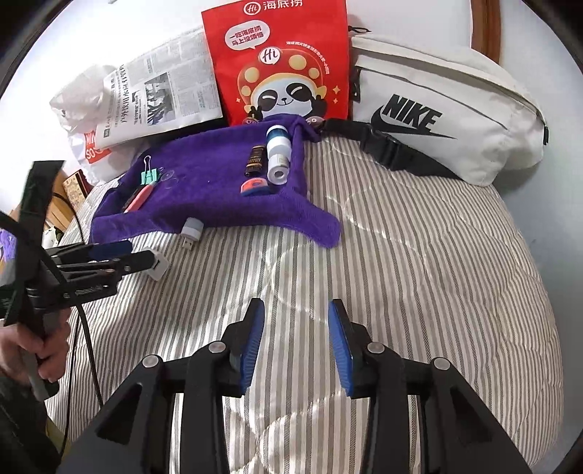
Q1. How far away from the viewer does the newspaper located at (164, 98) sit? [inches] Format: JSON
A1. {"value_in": 11.9}

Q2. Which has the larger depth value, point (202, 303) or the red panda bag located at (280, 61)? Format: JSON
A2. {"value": "red panda bag located at (280, 61)"}

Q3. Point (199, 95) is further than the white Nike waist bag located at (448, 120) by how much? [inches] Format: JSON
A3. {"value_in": 3.6}

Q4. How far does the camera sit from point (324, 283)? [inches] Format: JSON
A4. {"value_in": 7.8}

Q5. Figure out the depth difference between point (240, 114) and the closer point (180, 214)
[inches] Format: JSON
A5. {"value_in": 4.6}

